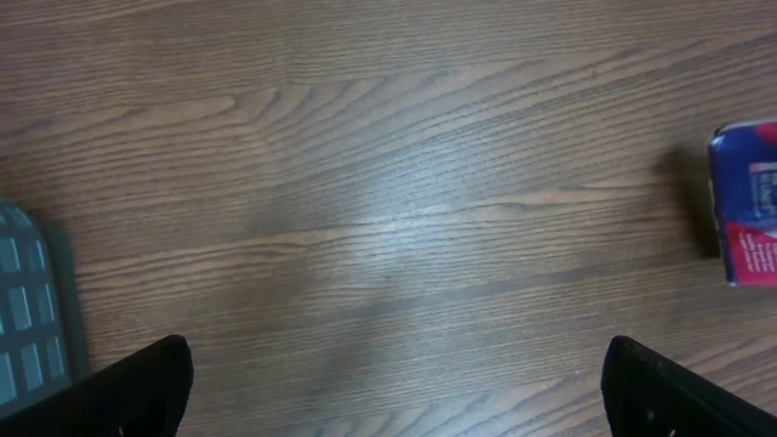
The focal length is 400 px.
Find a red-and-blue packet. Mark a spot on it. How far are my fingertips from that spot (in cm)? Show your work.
Where the fingertips would meet: at (388, 359), depth ≈ 9.5 cm
Red-and-blue packet: at (743, 145), depth ≈ 29.6 cm
Forward = object depth - fingertip depth = 29.6 - 9.5 = 20.1 cm
Right of the fingertips ≈ 26.8 cm
Down from the fingertips ≈ -9.1 cm
Total distance = √(forward² + right² + down²) = √(20.1² + 26.8² + (-9.1)²) = 34.7 cm
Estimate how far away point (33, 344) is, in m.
0.249
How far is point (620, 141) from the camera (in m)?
0.362
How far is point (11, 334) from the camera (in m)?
0.229
